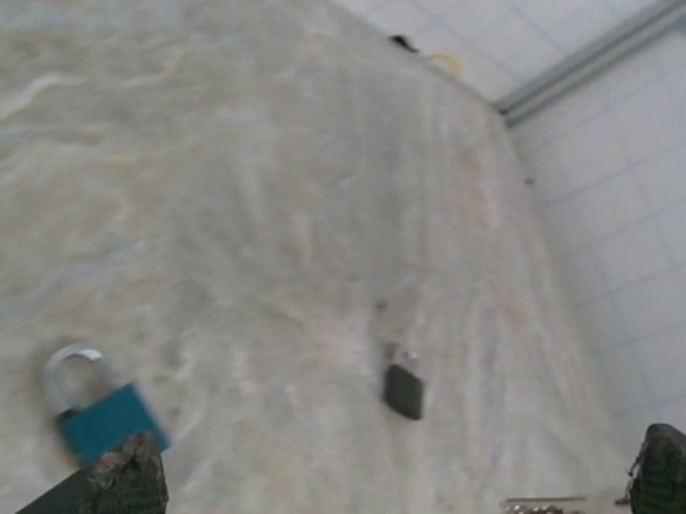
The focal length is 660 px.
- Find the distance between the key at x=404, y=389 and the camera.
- Around 0.450 metres.
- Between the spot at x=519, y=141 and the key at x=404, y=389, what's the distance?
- Around 0.601 metres.
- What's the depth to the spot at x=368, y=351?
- Around 0.454 metres.
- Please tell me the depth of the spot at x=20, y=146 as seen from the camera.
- Around 0.326 metres.
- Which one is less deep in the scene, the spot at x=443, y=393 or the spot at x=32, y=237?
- The spot at x=32, y=237.
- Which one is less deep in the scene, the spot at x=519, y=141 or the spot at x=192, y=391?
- The spot at x=192, y=391.
